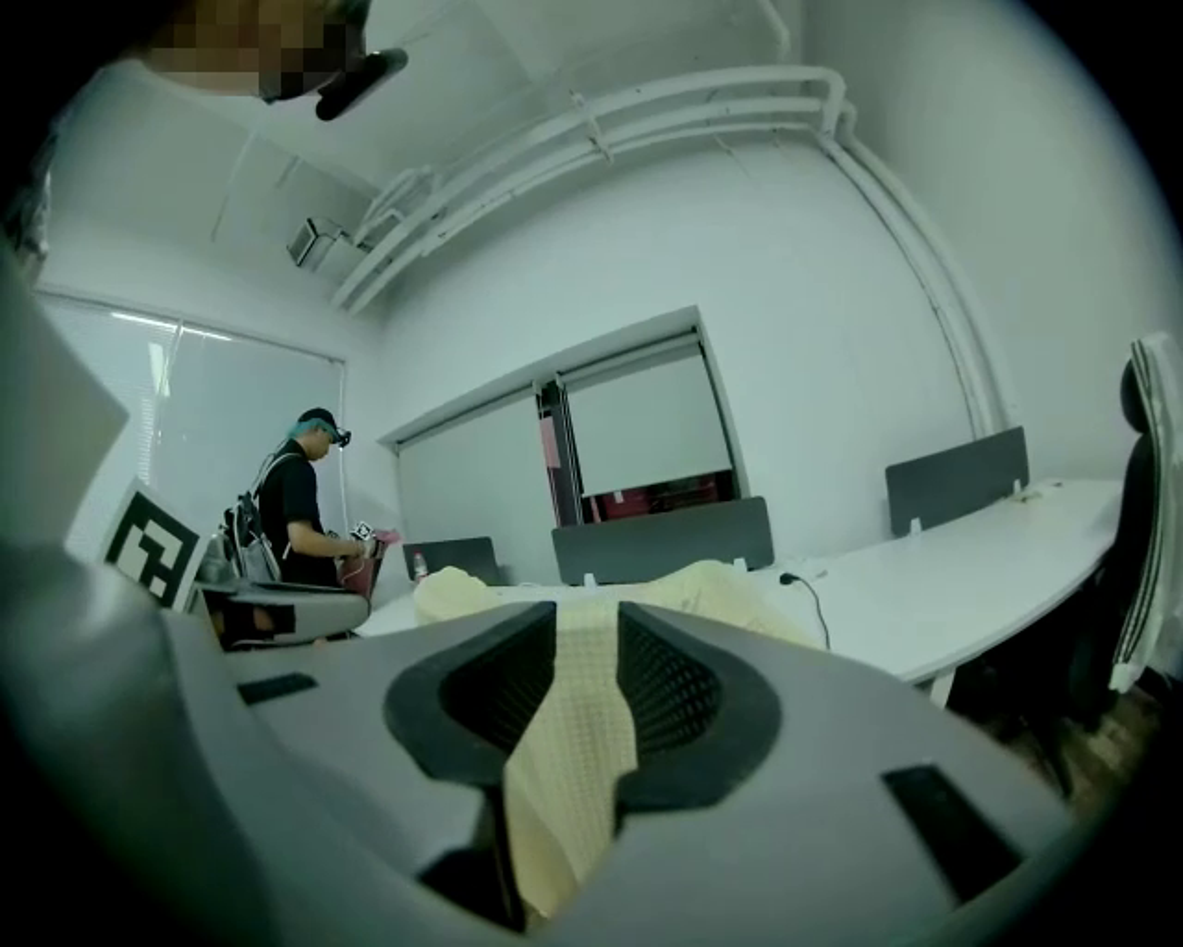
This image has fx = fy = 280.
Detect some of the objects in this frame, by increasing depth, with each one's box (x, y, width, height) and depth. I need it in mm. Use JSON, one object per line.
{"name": "gray desk divider", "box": [553, 498, 221, 86], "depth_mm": 969}
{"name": "gray desk divider", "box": [403, 536, 102, 50], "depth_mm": 1257}

